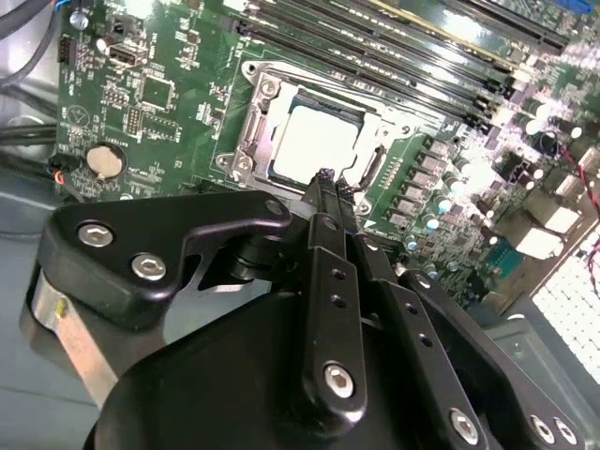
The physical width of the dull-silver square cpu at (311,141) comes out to 0.043 m.
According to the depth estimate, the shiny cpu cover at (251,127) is 0.208 m from the camera.
